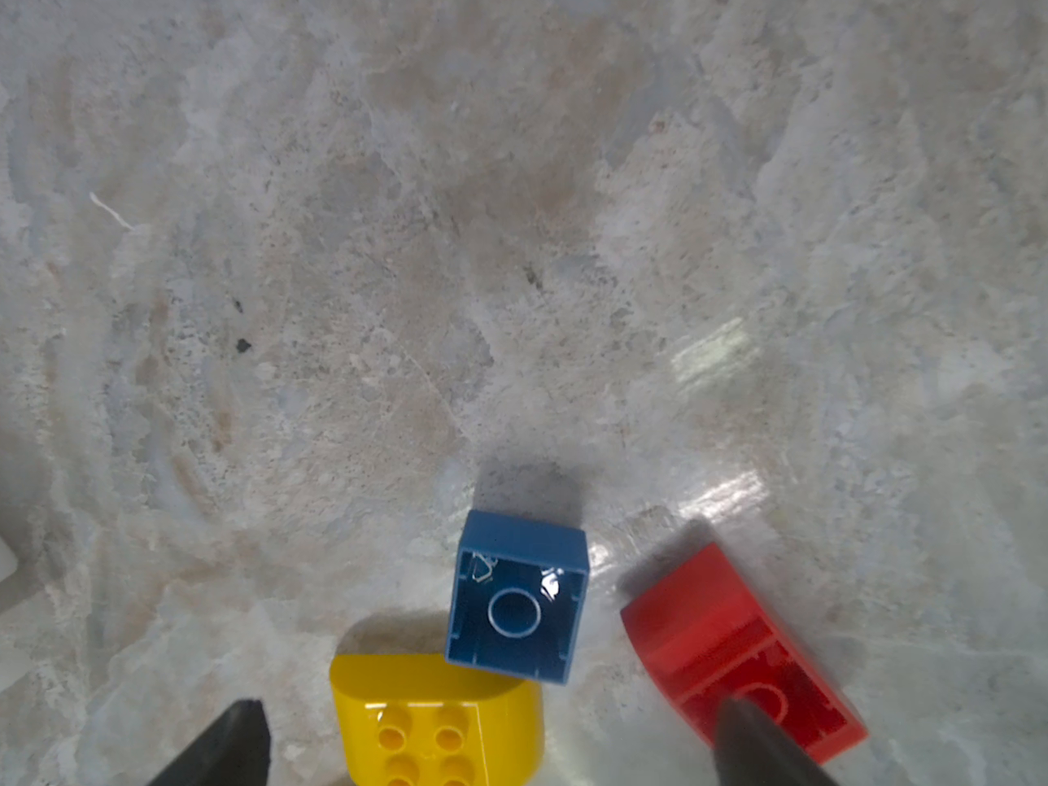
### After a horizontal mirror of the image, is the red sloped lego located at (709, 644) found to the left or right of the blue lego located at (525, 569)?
left

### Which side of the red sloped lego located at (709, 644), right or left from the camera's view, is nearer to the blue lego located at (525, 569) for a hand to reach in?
left

